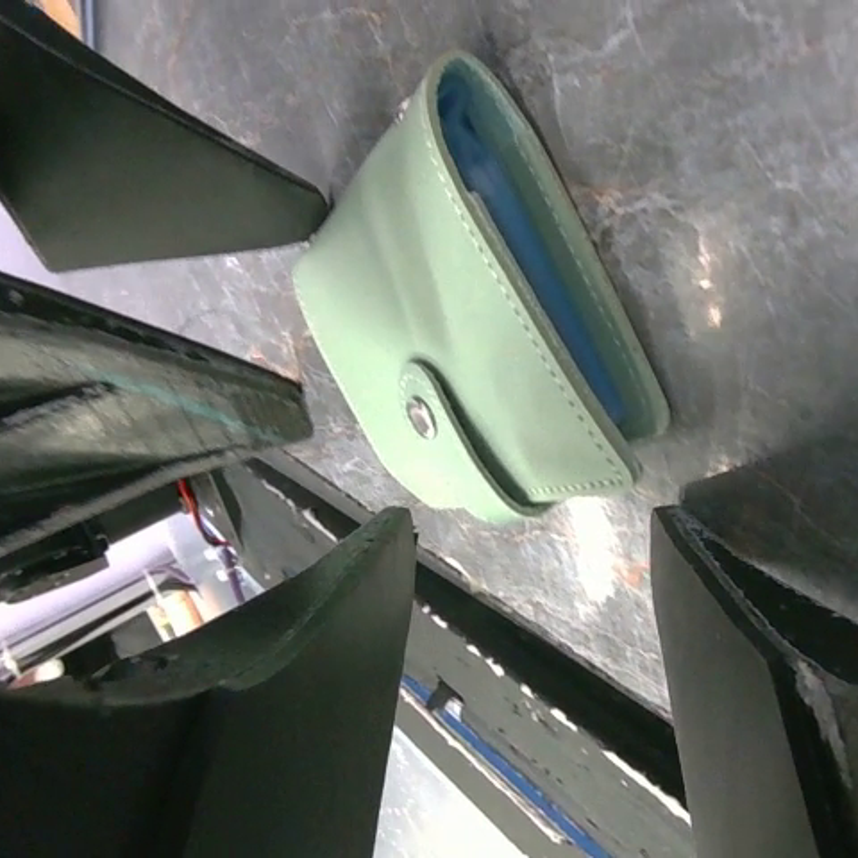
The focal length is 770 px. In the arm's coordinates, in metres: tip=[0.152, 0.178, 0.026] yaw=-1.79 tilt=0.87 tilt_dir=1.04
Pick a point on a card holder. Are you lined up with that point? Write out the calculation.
Card holder: pixel (497, 438)
Going straight down, the gripper lands at: (562, 502)
Gap right in the picture ≈ -0.018 m
Gap up in the picture ≈ 0.007 m
Picture right, in the arm's axes = (cos(yaw), sin(yaw)) = (cos(-1.79), sin(-1.79)) = (-0.217, -0.976)
Picture up, in the arm's axes = (-sin(yaw), cos(yaw)) = (0.976, -0.217)
Move = gap right * picture right + gap up * picture up = -0.018 * (-0.217, -0.976) + 0.007 * (0.976, -0.217) = (0.011, 0.016) m
Goal = tip + move = (0.152, 0.178) + (0.011, 0.016) = (0.163, 0.194) m
Length of the move = sqrt(0.011^2 + 0.016^2) = 0.019 m
Lined up (within 0.02 m)? 0.019 < 0.02, so yes
